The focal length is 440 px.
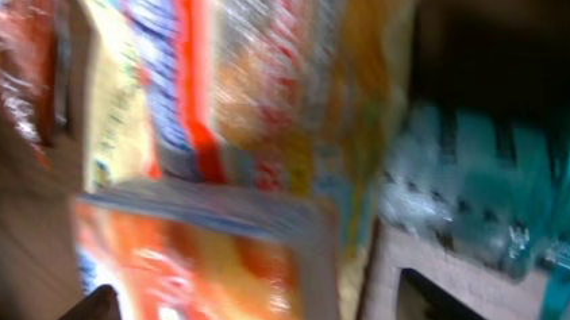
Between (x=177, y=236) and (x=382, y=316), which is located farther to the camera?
(x=382, y=316)

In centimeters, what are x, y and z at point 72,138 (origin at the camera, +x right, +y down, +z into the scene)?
(-10.8, -1.1, 21.3)

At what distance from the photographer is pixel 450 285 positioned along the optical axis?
0.464 feet

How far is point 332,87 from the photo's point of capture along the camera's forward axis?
0.316 feet

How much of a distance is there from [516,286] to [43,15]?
0.640 feet

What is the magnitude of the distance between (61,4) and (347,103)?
0.14 m

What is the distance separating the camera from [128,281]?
0.11 m

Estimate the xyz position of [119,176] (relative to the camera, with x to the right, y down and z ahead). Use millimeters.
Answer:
(-60, 6, 154)

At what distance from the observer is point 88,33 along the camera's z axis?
178 millimetres

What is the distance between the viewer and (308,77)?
0.09m

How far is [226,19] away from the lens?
90 millimetres

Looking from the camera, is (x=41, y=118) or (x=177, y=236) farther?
(x=41, y=118)

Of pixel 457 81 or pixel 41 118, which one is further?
pixel 41 118

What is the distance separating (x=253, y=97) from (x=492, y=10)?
0.201 ft

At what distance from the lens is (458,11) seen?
4.40 inches

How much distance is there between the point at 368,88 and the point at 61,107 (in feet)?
0.52

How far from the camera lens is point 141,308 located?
0.356 feet

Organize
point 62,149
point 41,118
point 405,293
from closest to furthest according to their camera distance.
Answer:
point 405,293
point 41,118
point 62,149

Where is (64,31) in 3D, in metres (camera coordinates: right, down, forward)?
(-0.097, -0.056, 0.182)

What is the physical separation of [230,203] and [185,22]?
4.3 cm

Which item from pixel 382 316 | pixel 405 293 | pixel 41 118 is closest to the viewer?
pixel 405 293

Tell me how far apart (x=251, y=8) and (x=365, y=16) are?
2.3 centimetres

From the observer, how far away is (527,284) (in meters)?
0.13
